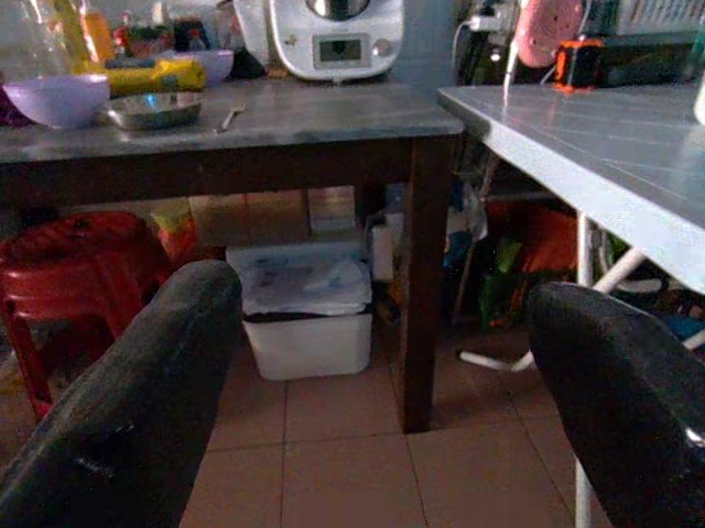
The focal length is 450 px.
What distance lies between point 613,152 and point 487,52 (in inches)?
26.97

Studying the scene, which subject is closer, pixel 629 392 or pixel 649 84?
pixel 629 392

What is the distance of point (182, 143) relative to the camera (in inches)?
23.73

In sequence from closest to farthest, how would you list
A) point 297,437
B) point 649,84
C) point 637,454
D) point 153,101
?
point 637,454, point 153,101, point 649,84, point 297,437

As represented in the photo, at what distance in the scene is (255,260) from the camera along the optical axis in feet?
3.941

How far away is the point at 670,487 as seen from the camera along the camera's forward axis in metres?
0.061

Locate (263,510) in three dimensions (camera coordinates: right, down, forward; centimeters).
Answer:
(-18.5, 49.8, 88.8)

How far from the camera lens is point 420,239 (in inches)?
29.63

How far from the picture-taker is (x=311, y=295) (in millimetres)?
1067

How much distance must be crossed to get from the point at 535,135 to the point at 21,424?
1.292 m

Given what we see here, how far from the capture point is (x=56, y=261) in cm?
85.6

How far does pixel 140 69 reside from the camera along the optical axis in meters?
0.869

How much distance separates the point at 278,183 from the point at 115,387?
2.081 ft

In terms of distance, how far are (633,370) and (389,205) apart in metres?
1.223

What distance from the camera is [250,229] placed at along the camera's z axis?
119.5cm

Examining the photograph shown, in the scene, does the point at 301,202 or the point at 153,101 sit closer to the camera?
the point at 153,101

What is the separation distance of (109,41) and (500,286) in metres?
1.091

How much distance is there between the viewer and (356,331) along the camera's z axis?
1.104 m

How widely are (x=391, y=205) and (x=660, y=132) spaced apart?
0.772 metres

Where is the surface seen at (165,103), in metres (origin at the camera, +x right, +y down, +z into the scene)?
(-0.315, -0.263, 0.733)

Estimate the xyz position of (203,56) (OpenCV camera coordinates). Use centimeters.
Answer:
(-34.1, -46.1, 99.0)

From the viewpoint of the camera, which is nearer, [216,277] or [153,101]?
[216,277]

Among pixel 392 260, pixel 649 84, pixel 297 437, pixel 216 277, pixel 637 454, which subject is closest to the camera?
pixel 637 454
